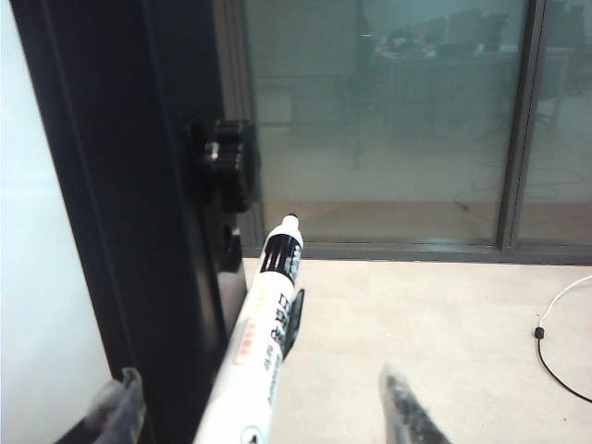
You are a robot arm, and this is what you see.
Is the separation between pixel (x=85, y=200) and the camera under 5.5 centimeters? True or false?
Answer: false
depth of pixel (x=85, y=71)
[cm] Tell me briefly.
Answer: About 7.4 centimeters from the camera.
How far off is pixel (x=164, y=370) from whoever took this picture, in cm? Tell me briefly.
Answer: About 10.1 centimeters.
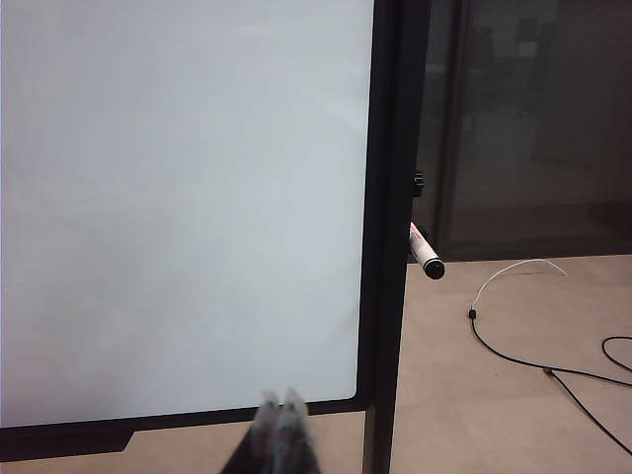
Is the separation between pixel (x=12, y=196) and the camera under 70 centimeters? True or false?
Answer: true
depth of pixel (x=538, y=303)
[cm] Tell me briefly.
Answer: About 190.7 centimeters from the camera.
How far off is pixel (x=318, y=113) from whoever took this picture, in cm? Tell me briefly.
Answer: About 34.1 centimeters.
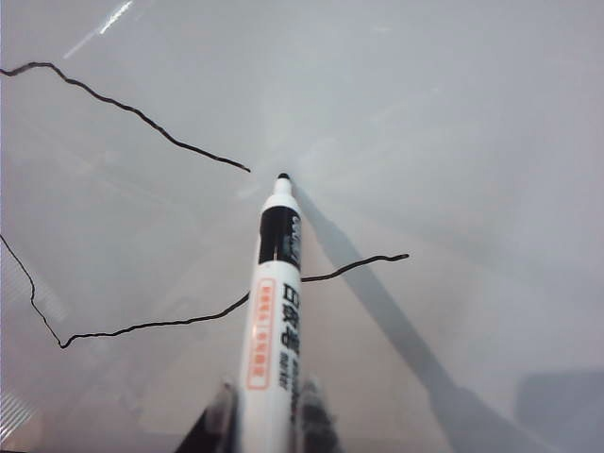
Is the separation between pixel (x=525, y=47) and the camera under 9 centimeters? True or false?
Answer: false
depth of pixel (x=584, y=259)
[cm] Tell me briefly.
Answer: About 15.7 centimeters from the camera.
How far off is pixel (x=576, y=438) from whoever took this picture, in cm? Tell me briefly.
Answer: About 21.1 centimeters.
